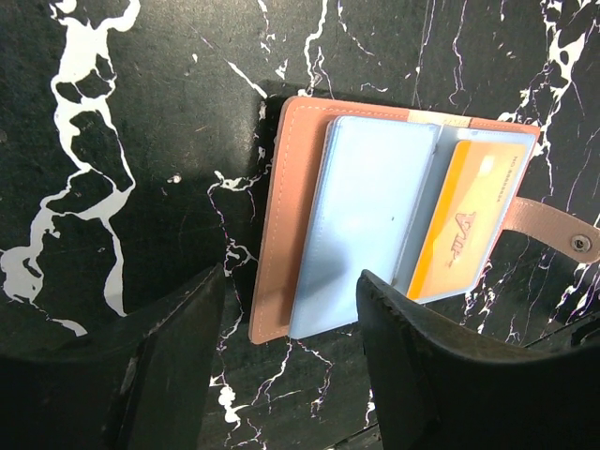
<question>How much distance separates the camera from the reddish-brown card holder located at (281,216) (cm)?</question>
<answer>14</answer>
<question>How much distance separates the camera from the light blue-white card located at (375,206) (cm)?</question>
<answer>15</answer>
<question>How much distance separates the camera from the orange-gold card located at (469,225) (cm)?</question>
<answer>19</answer>
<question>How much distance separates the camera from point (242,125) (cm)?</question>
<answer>13</answer>
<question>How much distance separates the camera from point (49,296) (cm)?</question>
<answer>12</answer>
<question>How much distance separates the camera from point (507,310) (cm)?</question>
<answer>28</answer>
